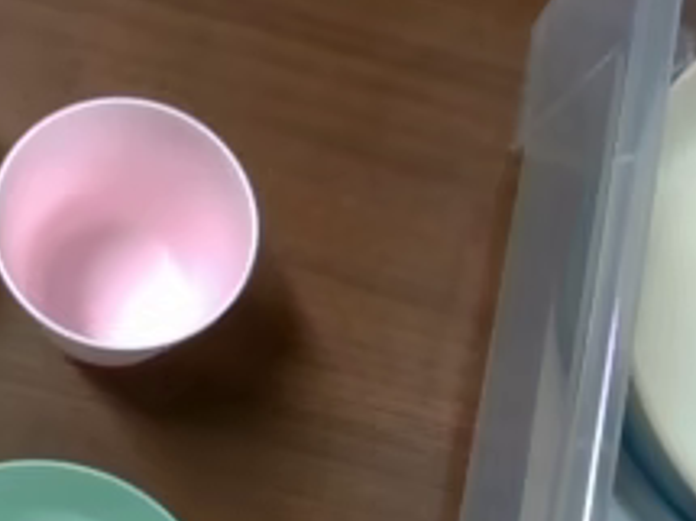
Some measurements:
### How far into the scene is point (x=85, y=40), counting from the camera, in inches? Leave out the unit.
15.9

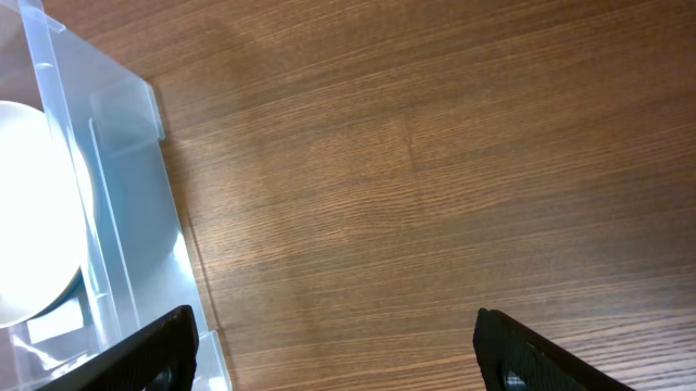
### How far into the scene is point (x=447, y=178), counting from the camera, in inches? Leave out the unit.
12.3

